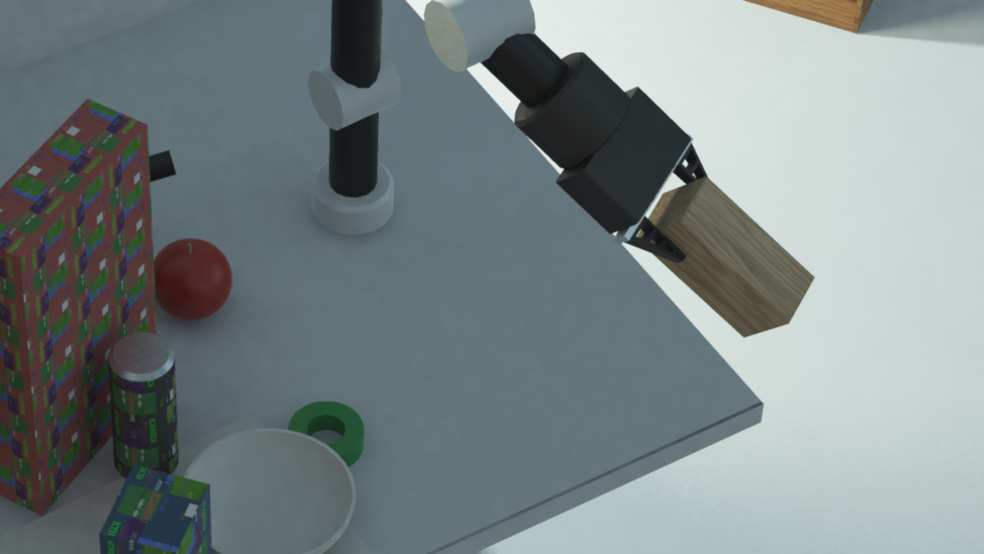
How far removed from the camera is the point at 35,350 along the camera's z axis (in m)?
2.593

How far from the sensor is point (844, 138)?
4.049m

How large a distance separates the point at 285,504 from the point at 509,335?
27.3 cm

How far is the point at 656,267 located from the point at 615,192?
1.466 metres

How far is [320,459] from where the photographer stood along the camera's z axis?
8.996ft

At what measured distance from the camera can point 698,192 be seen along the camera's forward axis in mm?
2451

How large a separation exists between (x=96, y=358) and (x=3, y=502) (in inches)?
5.83

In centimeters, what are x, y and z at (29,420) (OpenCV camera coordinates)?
(-36.5, 11.3, 264.4)

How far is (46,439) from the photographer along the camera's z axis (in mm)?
2673

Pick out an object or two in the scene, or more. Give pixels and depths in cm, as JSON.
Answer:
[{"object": "can", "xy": [143, 403], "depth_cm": 267.7}, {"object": "bowl", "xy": [275, 493], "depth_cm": 274.7}]

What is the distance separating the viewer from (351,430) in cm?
278.1

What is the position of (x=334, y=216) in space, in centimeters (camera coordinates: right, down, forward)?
(-13.8, -5.3, 294.8)

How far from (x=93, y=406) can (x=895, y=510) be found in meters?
1.200

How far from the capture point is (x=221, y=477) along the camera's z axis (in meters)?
2.740

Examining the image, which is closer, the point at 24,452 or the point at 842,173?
the point at 24,452

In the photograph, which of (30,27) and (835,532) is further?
(835,532)

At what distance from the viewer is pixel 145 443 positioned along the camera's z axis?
2.711 metres

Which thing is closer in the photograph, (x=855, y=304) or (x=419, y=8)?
(x=855, y=304)
